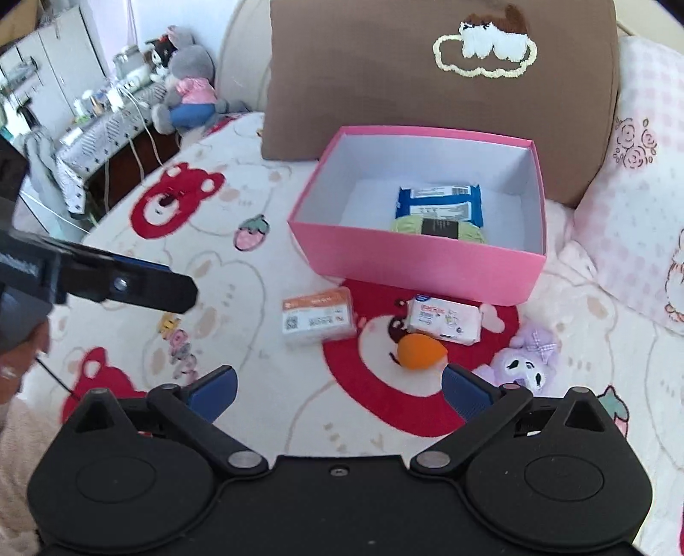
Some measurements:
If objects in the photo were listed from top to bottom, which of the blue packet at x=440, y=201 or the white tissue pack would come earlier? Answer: the blue packet
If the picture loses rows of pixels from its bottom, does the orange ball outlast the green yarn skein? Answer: no
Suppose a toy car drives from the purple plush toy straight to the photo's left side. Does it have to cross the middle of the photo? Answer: yes
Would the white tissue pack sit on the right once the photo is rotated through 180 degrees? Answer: no
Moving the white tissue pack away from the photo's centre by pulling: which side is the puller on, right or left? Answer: right
